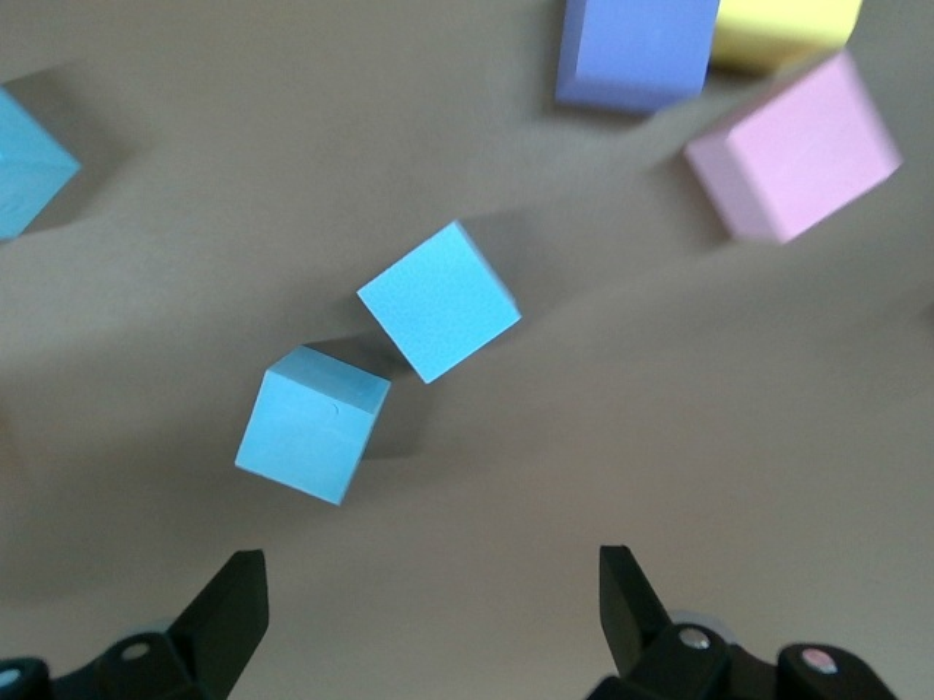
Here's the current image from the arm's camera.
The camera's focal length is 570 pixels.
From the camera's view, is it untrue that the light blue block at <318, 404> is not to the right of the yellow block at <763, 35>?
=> No.
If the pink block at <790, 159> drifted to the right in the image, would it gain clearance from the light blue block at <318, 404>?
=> Yes.
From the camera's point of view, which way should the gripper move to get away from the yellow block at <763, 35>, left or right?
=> Left.
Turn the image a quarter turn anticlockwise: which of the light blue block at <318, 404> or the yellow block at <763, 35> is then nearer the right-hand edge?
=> The light blue block.
